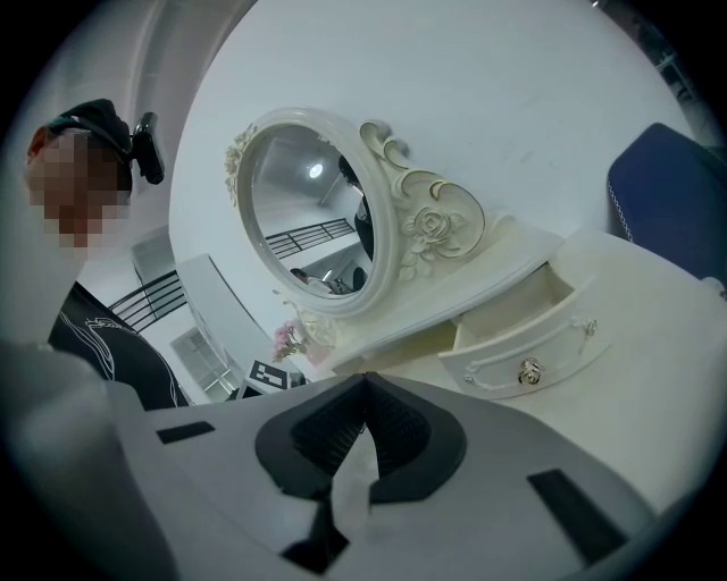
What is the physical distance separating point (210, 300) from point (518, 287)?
138.9cm

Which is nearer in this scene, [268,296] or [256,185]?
[256,185]

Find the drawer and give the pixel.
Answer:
(529,340)

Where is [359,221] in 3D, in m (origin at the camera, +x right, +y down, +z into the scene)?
(-0.010, -0.156, 0.382)

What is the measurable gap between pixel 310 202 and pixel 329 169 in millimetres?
109

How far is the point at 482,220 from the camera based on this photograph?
0.24 meters

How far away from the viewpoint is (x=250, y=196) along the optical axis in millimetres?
531

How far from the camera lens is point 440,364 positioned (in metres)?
0.28

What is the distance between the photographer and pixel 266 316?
34.50 inches

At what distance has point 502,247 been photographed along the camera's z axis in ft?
0.74

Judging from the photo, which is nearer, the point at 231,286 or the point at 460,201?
the point at 460,201

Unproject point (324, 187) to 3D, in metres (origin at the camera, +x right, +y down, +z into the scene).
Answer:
(-0.099, -0.254, 0.389)

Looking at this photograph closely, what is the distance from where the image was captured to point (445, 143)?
0.24m

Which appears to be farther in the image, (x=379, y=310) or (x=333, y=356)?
(x=333, y=356)

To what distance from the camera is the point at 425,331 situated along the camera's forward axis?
0.41 m

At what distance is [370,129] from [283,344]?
0.72m

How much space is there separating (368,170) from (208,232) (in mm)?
1186

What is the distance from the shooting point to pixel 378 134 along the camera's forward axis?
0.26m
